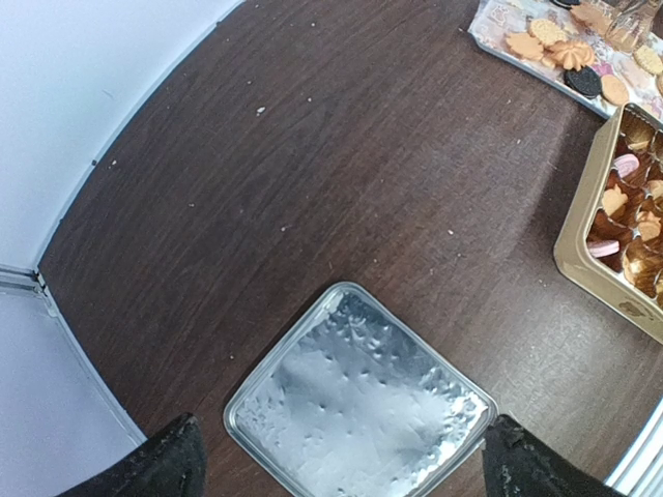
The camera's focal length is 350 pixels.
Which side of centre would the gold tin at (623, 238) appear on in a copy of this photo wrongly mirrored left-to-right once, left or right?
left
Moving the gold tin at (623, 238) the least distance sideways to touch a side border, which border, right or left, would it touch?
right
